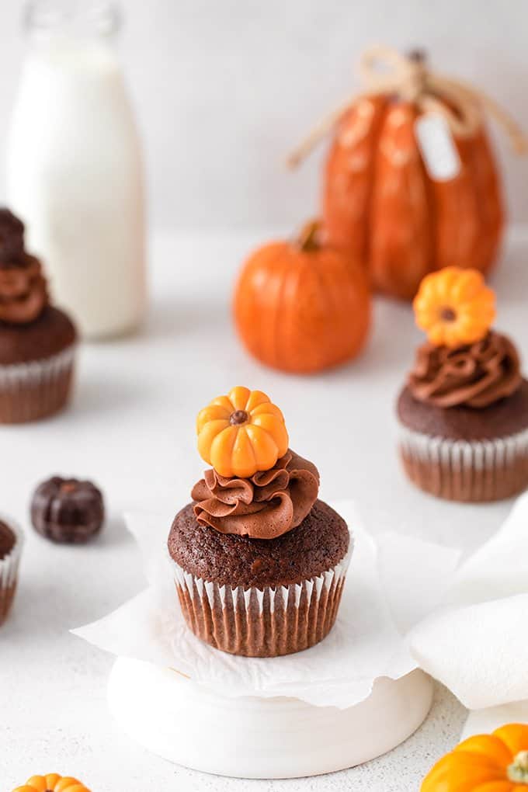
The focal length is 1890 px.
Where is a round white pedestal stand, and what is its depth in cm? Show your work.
Location: (260, 724)
Endpoints: (113, 714), (412, 731)
Size in pixels = √((412 - 113)² + (731 - 714)²) = 299 px
Real size ≈ 11.4 cm
Depth = focal length × real size / size in pixels = 1890 × 11.4 / 299 = 72.1 cm
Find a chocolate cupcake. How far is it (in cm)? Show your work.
Location: (255, 537)
Endpoints: (239, 387), (270, 656)
Size in pixels = √((270 - 239)² + (656 - 387)²) = 271 px
Real size ≈ 10.3 cm
Depth = focal length × real size / size in pixels = 1890 × 10.3 / 271 = 71.8 cm
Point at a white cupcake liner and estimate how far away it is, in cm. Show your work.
Location: (262, 611)
Endpoints: (185, 615), (338, 606)
Size in pixels = √((338 - 185)² + (615 - 606)²) = 153 px
Real size ≈ 5.9 cm
Depth = focal length × real size / size in pixels = 1890 × 5.9 / 153 = 72.9 cm
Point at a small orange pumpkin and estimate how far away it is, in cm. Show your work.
Location: (301, 305)
Endpoints: (257, 251), (348, 359)
Size in pixels = √((348 - 257)² + (359 - 251)²) = 141 px
Real size ≈ 7.7 cm
Depth = focal length × real size / size in pixels = 1890 × 7.7 / 141 = 103.2 cm
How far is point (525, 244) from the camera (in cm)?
124.1
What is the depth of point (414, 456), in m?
0.901
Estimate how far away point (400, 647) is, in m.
0.734
